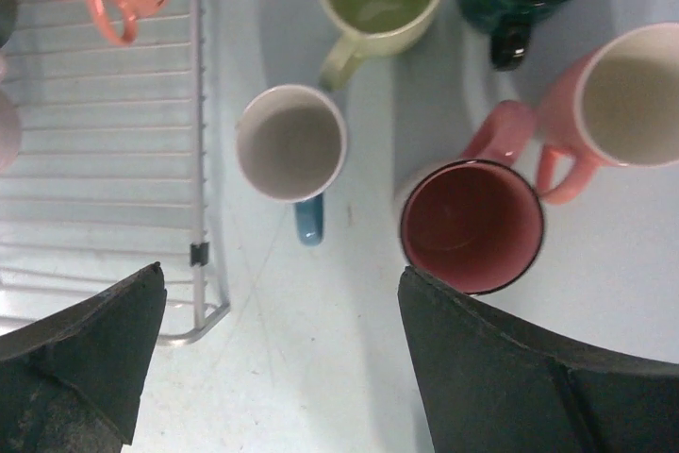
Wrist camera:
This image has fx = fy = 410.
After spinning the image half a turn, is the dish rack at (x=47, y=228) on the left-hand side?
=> no
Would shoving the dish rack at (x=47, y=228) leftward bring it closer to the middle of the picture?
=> no
